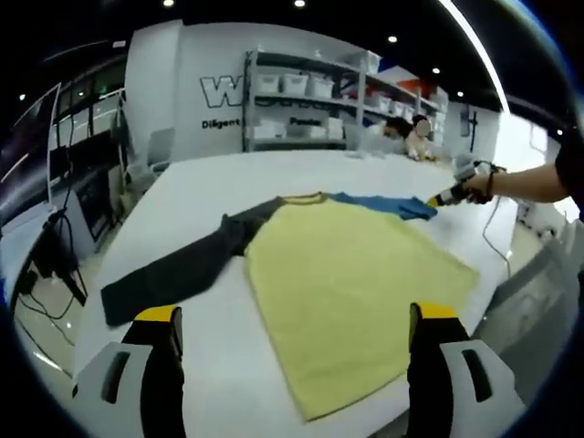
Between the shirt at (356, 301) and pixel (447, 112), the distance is 5.77 m.
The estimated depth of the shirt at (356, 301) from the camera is 0.22 m.
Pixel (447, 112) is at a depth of 3.34 m.
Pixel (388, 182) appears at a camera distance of 0.70 m.
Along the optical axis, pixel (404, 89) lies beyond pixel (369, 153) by 1.18 m.
